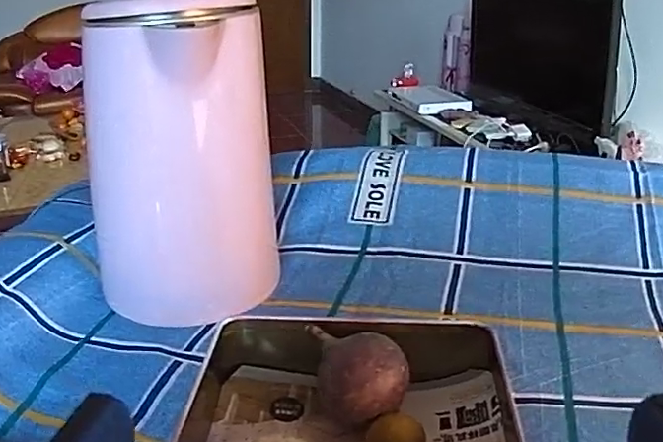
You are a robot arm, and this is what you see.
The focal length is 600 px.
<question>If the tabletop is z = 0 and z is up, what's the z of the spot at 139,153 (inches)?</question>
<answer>4.6 in</answer>
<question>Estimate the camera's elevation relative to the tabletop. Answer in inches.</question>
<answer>9.0 in</answer>
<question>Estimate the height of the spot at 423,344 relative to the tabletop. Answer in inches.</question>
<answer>1.3 in</answer>
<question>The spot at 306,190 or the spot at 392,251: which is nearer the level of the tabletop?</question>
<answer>the spot at 392,251</answer>
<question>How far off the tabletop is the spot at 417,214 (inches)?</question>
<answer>0.8 in</answer>
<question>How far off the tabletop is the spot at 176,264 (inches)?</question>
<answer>1.6 in</answer>
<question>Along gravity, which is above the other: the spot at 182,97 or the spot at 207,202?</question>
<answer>the spot at 182,97</answer>
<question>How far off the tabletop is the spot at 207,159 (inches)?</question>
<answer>4.3 in</answer>
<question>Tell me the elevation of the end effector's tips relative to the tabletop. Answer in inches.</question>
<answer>5.6 in</answer>
